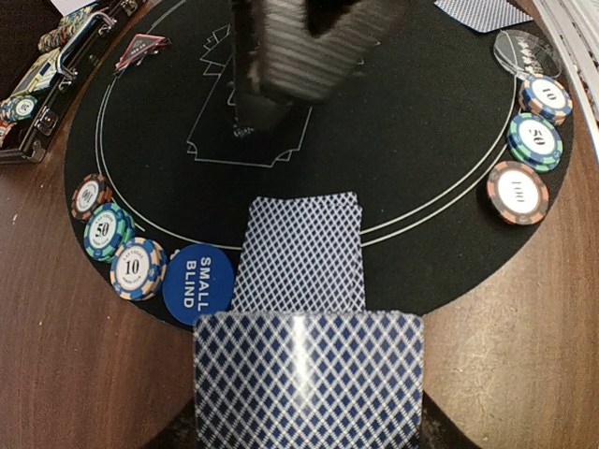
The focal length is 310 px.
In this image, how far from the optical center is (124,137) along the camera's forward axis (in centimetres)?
23.1

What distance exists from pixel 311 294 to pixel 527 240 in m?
0.12

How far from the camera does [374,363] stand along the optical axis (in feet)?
0.23

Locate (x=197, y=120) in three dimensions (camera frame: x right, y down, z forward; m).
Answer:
(-0.083, -0.086, 0.218)

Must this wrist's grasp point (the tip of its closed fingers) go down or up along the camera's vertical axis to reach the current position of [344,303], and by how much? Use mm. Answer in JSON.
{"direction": "up", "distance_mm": 19}

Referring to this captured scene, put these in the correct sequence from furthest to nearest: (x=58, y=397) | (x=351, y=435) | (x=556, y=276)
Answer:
(x=58, y=397) > (x=556, y=276) > (x=351, y=435)

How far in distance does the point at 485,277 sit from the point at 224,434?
143 mm

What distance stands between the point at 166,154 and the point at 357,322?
19.8 cm

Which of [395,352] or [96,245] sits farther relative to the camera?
[96,245]

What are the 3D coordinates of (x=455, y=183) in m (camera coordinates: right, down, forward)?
(0.085, -0.029, 0.166)

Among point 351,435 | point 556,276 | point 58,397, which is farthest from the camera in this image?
point 58,397

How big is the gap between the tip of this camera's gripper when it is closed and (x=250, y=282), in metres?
0.08

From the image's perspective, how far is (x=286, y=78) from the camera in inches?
2.45

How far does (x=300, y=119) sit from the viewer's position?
7.86 inches

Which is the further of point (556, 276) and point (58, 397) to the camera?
point (58, 397)

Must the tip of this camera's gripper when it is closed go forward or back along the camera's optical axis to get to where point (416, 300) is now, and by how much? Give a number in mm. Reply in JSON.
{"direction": "forward", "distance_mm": 57}

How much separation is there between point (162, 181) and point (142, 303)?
0.282ft

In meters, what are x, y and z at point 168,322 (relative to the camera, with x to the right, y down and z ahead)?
(-0.083, 0.052, 0.170)

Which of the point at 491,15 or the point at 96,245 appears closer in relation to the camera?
the point at 96,245

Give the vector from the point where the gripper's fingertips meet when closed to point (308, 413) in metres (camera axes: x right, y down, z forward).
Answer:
(-0.001, -0.009, -0.025)

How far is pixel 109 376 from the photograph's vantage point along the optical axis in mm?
168

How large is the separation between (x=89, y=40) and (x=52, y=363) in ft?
1.19

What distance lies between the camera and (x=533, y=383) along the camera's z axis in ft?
0.41

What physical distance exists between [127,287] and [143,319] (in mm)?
23

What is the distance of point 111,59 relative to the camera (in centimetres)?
28.9

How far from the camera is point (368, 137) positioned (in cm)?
18.6

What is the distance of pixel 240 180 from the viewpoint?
0.631 feet
